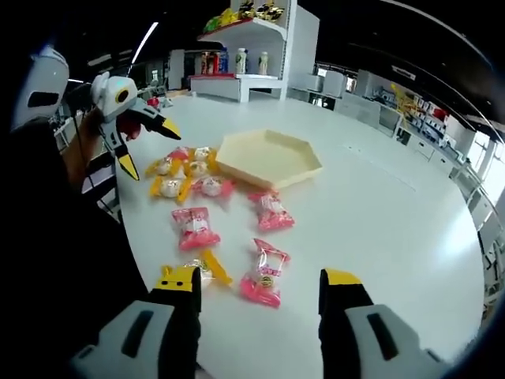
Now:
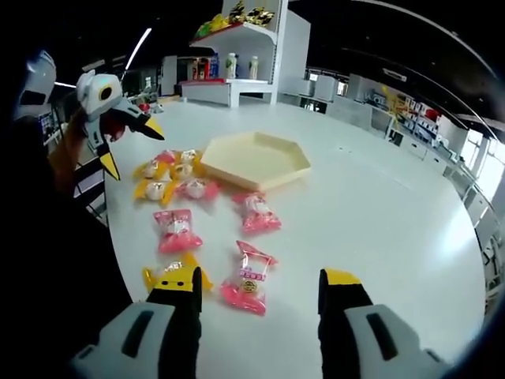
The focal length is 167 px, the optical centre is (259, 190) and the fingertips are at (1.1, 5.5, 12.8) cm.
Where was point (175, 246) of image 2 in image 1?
[194, 244]
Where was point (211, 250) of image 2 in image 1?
[229, 247]
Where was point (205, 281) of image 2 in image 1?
[224, 277]
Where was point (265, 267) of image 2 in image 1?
[280, 263]
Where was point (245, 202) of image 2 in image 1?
[260, 201]
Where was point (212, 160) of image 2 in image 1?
[227, 159]
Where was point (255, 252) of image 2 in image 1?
[272, 249]
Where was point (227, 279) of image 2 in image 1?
[246, 275]
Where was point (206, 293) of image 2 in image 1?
[224, 288]
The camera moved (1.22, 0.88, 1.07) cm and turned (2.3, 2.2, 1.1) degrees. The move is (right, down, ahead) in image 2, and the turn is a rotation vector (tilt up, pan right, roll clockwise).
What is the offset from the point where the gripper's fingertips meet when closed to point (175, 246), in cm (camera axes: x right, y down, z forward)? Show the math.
Same point in image 1: (194, 244)
Lens distortion: too large to triangulate
Depth: about 15.4 cm
Right of the camera: about -8.9 cm
Down from the camera: about 6.0 cm
Offset = (right, down, depth) - fingertips = (-8.9, 6.0, 15.4) - (1.1, 5.5, 12.8) = (-10.0, 0.5, 2.6) cm
Between the fingers? no
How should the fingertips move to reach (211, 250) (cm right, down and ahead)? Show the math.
Same point in image 1: (229, 247)
Lens distortion: too large to triangulate
Depth: about 17.6 cm
Right of the camera: about -5.5 cm
Down from the camera: about 6.9 cm
Offset = (right, down, depth) - fingertips = (-5.5, 6.9, 17.6) - (1.1, 5.5, 12.8) = (-6.6, 1.4, 4.8) cm
Between the fingers? no
